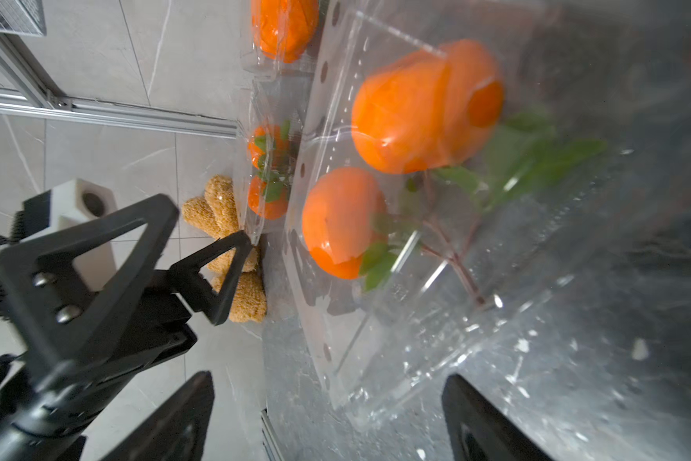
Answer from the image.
> How much does the wrist need to advance for the fingertips to be even with the container at (538, 181) in centimetres?
Roughly 4.8 centimeters
> Which way must you shift to be aligned with the container at (538, 181): left or right?
Right
> From the wrist camera's point of view, how high or low is the container at (538, 181) relative to the gripper's aim in centimetres?
Up: 5.7 centimeters
